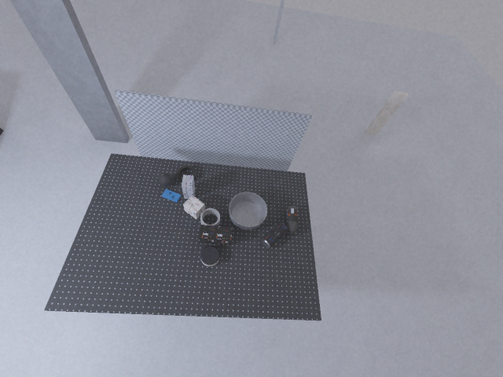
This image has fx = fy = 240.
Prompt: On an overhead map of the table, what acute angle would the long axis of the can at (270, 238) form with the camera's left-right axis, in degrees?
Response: 45°

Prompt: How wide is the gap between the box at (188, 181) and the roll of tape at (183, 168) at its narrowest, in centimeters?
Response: 3cm

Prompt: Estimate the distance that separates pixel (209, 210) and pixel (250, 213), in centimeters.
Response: 21cm

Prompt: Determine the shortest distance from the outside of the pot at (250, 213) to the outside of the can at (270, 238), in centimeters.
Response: 6cm

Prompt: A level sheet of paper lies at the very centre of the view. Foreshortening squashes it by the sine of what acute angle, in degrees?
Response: 58°

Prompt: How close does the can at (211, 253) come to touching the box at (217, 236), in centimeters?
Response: 2cm

